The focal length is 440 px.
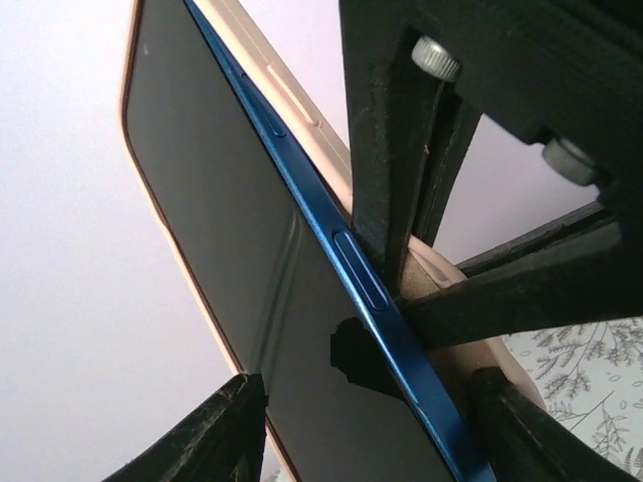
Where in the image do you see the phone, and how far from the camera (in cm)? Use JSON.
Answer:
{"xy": [231, 201], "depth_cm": 11.7}

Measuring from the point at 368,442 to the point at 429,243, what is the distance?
4.7 cm

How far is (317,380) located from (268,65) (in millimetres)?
75

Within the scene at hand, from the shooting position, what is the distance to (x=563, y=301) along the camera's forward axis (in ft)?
0.184

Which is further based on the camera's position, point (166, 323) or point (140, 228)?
point (166, 323)

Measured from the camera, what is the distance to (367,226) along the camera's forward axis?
0.275ft

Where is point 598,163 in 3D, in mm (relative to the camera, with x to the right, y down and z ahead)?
(28, -8, 42)

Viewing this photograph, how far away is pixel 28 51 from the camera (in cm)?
32.7

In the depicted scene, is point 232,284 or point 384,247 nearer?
point 384,247

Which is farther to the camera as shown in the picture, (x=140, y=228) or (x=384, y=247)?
(x=140, y=228)

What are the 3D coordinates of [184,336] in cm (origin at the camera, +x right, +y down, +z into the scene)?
(-12.9, 9.1, 42.2)

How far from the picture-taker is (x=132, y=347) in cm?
41.9

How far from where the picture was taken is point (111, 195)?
0.366 metres

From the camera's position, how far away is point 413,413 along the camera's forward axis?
78mm

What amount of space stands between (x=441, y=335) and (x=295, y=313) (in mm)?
38

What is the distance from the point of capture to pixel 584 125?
0.042 metres

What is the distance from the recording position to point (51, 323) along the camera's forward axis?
1.312ft

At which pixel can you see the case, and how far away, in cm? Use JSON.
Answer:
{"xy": [285, 84], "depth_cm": 10.0}

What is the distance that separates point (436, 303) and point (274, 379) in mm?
66
